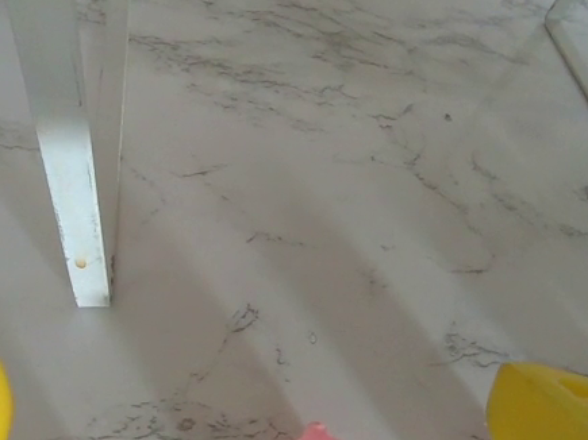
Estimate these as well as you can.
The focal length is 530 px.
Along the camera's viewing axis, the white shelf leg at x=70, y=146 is 12.0 cm out.
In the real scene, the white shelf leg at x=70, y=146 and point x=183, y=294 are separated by 9.4 cm, point to point.
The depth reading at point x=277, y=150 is 25.4 cm.
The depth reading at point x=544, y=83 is 33.6 cm.
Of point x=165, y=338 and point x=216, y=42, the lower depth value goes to point x=165, y=338.
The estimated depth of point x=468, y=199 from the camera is 26.6 cm.
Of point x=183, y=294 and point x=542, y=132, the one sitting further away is point x=542, y=132.
